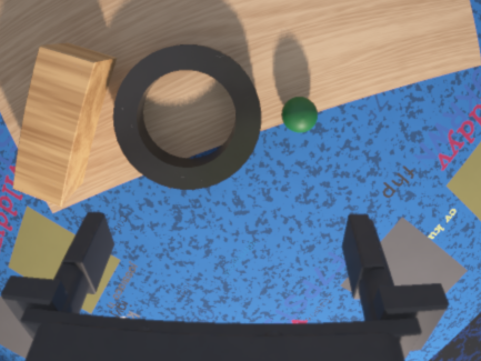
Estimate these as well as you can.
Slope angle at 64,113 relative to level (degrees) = 0
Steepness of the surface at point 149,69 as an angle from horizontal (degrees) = 0
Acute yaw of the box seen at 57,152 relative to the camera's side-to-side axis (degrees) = 68
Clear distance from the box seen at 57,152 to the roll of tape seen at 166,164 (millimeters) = 15
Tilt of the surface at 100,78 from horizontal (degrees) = 90
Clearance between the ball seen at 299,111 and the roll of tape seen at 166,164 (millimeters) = 16
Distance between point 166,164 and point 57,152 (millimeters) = 86
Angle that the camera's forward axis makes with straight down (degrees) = 22
